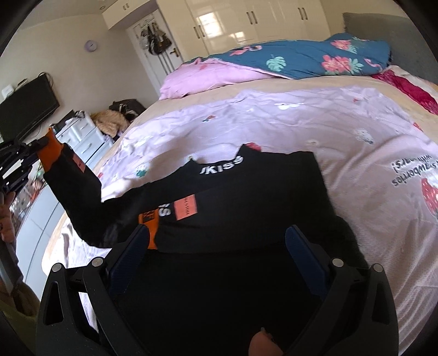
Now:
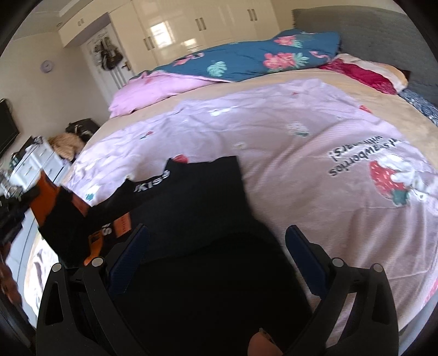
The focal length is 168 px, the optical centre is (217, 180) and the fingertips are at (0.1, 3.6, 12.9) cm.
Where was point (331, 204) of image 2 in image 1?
[394, 212]
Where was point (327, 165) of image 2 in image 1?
[390, 175]
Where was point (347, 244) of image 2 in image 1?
[405, 249]
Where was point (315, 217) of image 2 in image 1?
[383, 221]
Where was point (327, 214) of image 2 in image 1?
[391, 220]
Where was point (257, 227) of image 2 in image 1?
[338, 223]
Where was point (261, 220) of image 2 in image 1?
[341, 217]
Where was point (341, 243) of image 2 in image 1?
[401, 248]
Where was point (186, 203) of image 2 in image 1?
[265, 192]
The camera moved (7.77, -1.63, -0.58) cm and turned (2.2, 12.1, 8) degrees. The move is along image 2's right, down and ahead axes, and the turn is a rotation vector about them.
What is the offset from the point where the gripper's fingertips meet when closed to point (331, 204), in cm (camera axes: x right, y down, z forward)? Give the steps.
Same point in image 1: (394, 212)
Lens distortion: too large to triangulate
Estimated depth: about 20.8 cm
Right of the camera: about 16.9 cm
Down from the camera: about 3.7 cm
Offset = (right, down, depth) - fingertips = (16.9, 3.7, 20.8) - (0.1, 3.6, 12.9) = (16.8, 0.1, 7.9) cm
If I closed now, would that point be between the fingertips? no
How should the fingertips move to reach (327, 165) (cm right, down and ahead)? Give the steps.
Same point in image 1: (390, 175)
Lens distortion: too large to triangulate
Estimated depth: about 26.1 cm
Right of the camera: about 20.2 cm
Down from the camera: about -2.7 cm
Offset = (right, down, depth) - fingertips = (20.2, -2.7, 26.1) - (0.1, 3.6, 12.9) = (20.1, -6.3, 13.2) cm
If I closed now, would that point be between the fingertips? no
